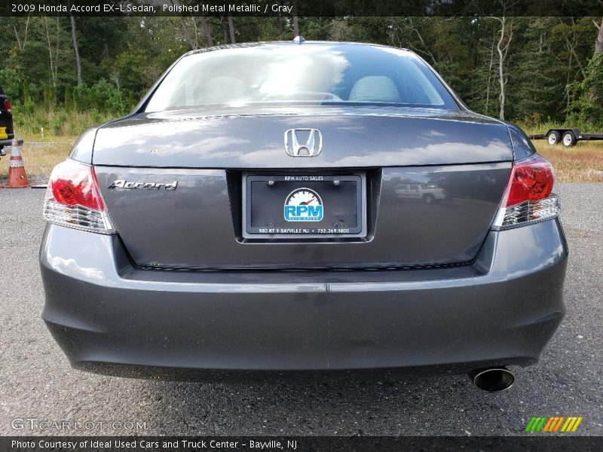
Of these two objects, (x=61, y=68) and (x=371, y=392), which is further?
(x=61, y=68)

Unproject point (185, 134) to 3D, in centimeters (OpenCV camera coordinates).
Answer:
(-39, -31, 171)

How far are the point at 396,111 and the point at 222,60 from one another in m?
1.24

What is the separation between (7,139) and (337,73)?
839 centimetres

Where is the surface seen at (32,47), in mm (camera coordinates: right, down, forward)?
(-27359, -18176, 52094)

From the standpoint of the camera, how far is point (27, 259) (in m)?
4.52

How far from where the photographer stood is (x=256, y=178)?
1660 mm

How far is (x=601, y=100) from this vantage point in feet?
95.3

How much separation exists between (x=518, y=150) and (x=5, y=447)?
2.19 meters

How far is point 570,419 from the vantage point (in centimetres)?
215

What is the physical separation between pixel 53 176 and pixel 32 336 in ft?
5.15

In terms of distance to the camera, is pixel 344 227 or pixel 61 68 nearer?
pixel 344 227

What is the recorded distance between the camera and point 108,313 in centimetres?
167

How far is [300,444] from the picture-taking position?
1985 mm

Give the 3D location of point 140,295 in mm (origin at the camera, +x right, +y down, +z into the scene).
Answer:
(-513, 222, 1636)

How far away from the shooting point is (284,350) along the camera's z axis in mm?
1636

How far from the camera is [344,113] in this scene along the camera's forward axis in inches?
71.6

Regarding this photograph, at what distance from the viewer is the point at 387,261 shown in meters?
1.68

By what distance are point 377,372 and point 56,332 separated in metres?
1.11

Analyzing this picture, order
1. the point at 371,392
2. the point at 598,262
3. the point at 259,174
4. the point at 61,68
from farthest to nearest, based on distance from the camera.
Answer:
1. the point at 61,68
2. the point at 598,262
3. the point at 371,392
4. the point at 259,174

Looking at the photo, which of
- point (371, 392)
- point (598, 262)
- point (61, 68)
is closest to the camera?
point (371, 392)

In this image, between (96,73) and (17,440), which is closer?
(17,440)

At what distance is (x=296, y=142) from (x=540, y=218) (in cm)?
90
